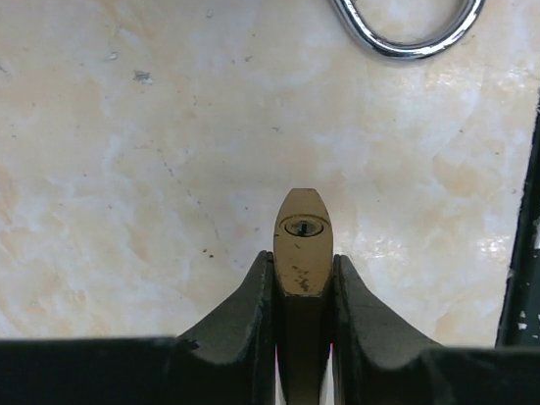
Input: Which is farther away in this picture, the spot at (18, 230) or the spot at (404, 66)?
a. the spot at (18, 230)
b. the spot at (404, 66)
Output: a
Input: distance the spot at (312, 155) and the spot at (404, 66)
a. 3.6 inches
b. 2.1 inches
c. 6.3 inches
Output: b
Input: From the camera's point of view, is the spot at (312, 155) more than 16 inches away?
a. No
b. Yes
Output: a
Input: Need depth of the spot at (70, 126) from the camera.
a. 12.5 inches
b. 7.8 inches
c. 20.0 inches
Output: b
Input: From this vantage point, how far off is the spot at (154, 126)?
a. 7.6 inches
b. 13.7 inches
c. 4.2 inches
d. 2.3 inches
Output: a
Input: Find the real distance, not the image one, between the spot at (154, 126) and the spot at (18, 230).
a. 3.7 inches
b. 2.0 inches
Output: a
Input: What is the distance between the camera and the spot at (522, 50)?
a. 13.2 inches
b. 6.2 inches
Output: b
